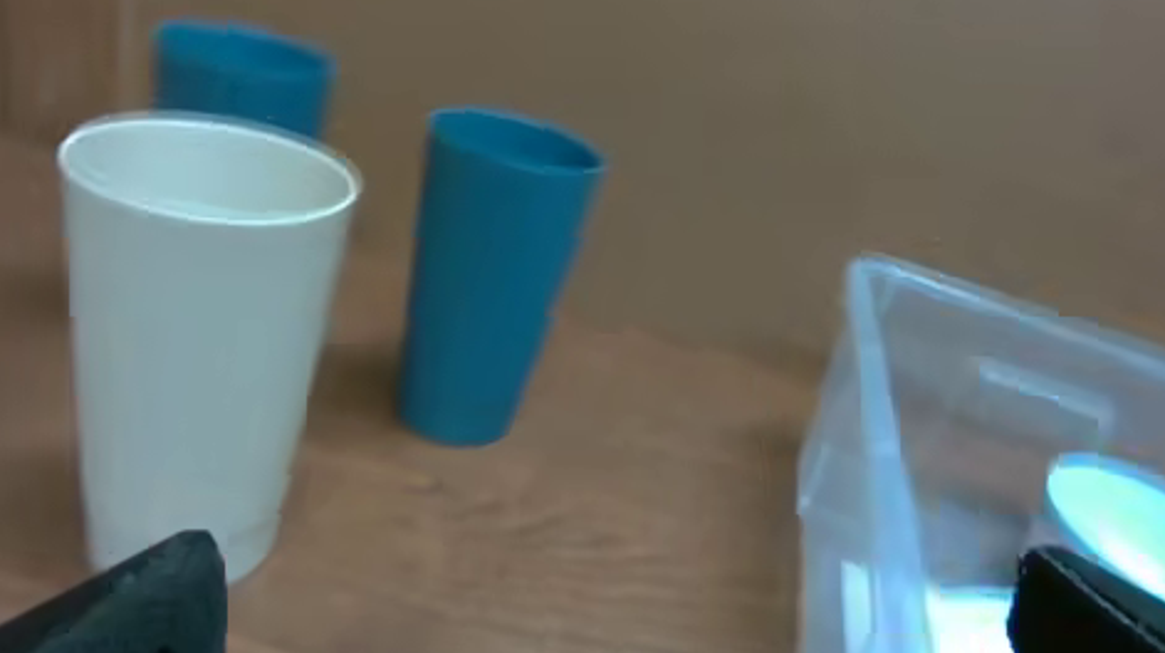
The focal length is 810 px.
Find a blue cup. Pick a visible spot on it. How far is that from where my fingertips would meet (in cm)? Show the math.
Where the fingertips would meet: at (619, 573), depth ~ 9.5 cm
Blue cup: at (510, 171), depth ~ 36.4 cm
Forward = object depth - fingertip depth = 36.4 - 9.5 = 26.9 cm
Right of the fingertips ~ -5.2 cm
Down from the fingertips ~ -8.7 cm
Distance = sqrt(forward**2 + right**2 + down**2) = sqrt(26.9**2 + (-5.2)**2 + (-8.7)**2) = 28.7 cm
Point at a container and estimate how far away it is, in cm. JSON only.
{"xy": [978, 387], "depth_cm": 49.8}
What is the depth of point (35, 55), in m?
0.61
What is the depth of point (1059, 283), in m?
0.60
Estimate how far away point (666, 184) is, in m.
0.60
